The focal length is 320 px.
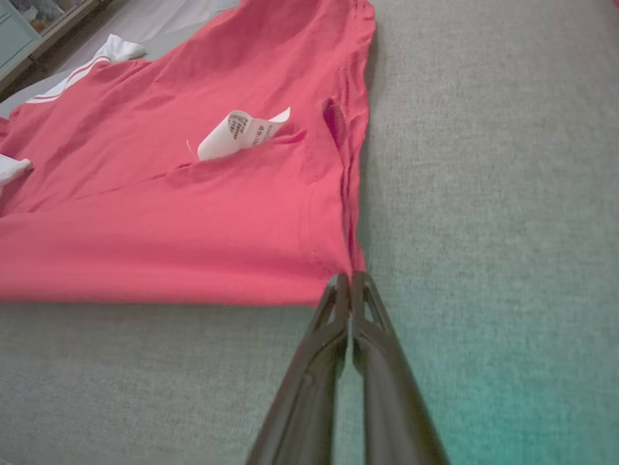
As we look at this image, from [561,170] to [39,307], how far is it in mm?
279

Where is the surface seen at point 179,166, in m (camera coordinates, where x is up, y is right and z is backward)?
(0.038, -0.074, -0.196)

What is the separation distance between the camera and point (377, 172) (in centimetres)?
15.2

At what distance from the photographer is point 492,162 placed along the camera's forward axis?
0.438 feet

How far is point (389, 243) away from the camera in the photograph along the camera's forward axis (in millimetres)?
132

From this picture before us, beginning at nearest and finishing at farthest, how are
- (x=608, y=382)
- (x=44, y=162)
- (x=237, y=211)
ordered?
(x=608, y=382) → (x=237, y=211) → (x=44, y=162)

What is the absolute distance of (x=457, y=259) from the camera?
0.118m

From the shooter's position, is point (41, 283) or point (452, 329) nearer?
point (452, 329)

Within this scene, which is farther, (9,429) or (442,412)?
(9,429)

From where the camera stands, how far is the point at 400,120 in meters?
0.164

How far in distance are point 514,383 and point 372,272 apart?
2.48 inches

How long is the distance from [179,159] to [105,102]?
0.124m

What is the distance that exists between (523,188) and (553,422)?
0.285 ft

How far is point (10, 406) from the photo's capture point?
17.3 cm

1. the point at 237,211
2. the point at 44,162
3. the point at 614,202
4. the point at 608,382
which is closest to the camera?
the point at 608,382

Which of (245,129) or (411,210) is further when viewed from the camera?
(245,129)

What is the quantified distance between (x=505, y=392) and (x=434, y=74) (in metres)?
0.162

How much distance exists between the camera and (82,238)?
184mm

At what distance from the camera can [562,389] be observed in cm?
8.6

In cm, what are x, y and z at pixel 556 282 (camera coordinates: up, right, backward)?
(-1.7, 8.7, -10.2)

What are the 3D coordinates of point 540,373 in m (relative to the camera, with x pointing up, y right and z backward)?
(-0.045, 0.074, -0.091)

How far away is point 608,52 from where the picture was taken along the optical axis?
0.146 m
